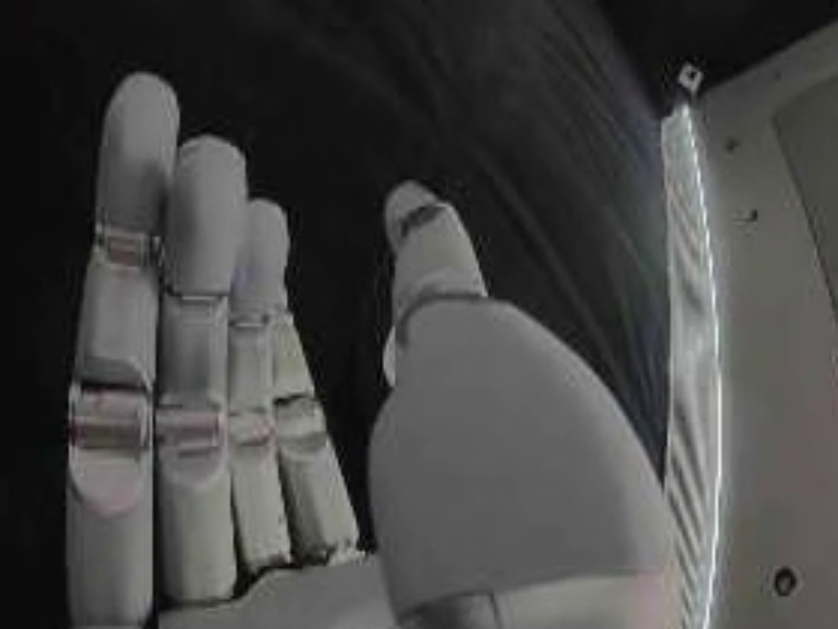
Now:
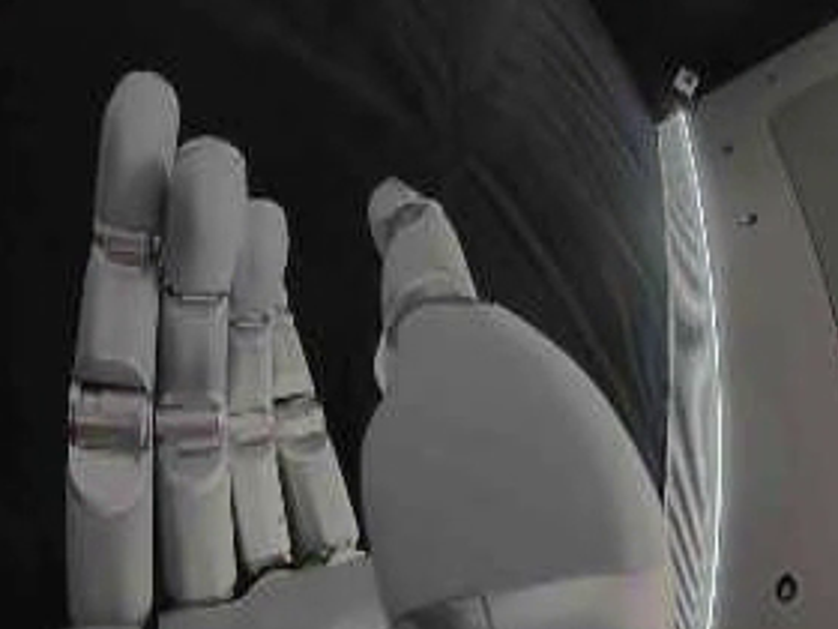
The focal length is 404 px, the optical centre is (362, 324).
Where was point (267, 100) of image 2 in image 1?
[281, 92]
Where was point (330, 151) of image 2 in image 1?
[341, 142]
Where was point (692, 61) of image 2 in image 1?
[696, 57]
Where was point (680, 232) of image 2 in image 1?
[682, 226]
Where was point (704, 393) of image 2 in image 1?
[704, 386]
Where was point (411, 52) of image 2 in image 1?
[419, 47]
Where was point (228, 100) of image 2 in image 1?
[240, 93]
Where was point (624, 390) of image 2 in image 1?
[625, 382]
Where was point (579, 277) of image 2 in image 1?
[581, 269]
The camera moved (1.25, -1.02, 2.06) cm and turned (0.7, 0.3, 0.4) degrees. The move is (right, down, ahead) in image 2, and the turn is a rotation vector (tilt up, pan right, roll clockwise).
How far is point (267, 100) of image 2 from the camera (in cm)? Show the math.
In image 1: (281, 92)
Lens distortion: too large to triangulate
Estimated depth ≈ 63.4 cm
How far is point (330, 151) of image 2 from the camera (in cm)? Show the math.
In image 1: (341, 142)
Lens distortion: too large to triangulate
Estimated depth ≈ 68.9 cm
